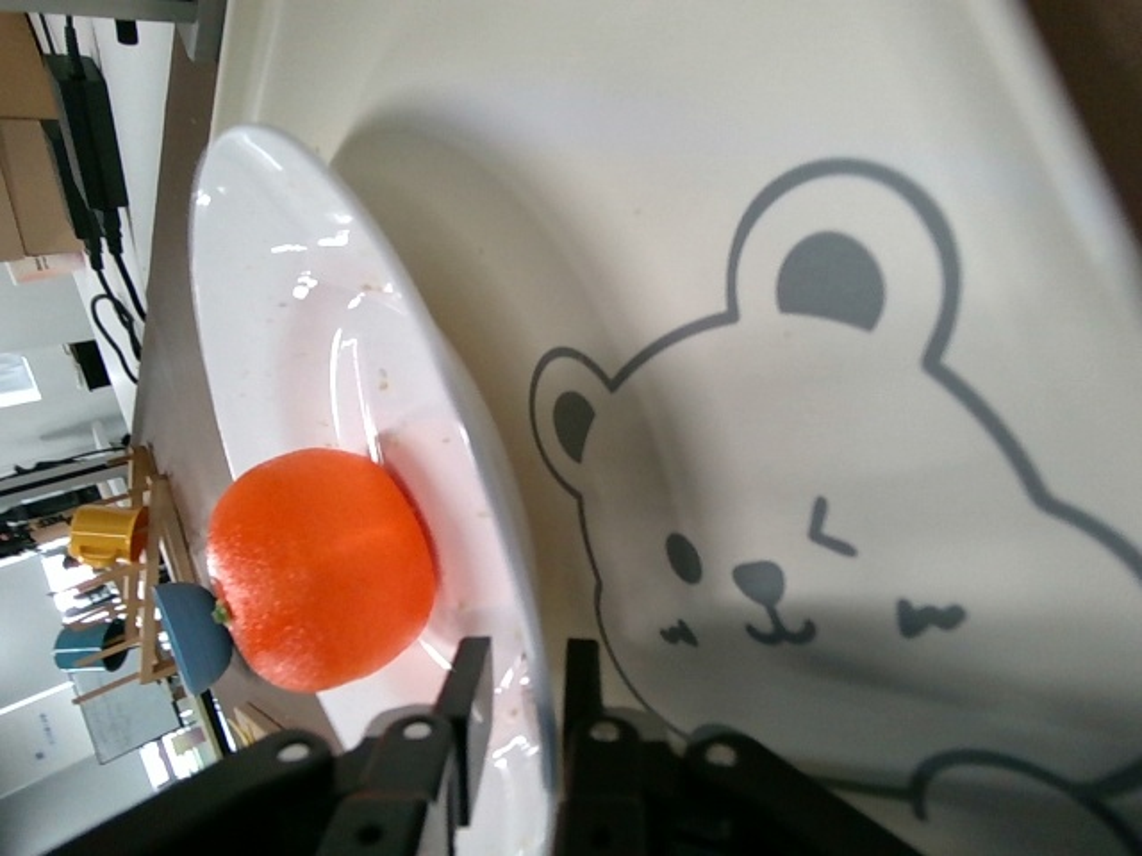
Input: Which object, the plate @ (327, 352) or the orange, has more distance to the camera?
[A] the orange
[B] the plate
Output: B
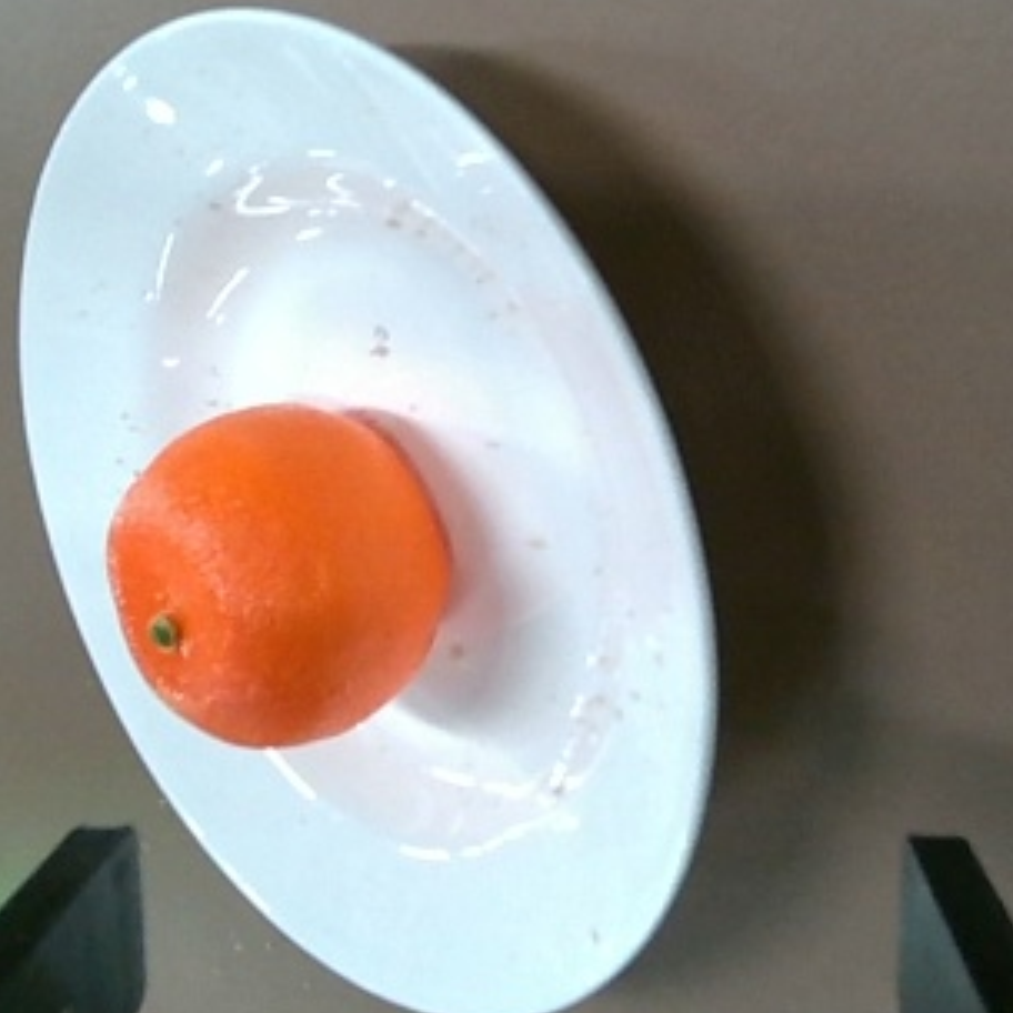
Input: Which object, the plate @ (271, 221) or the orange, has more distance to the camera?
[A] the orange
[B] the plate
Output: B
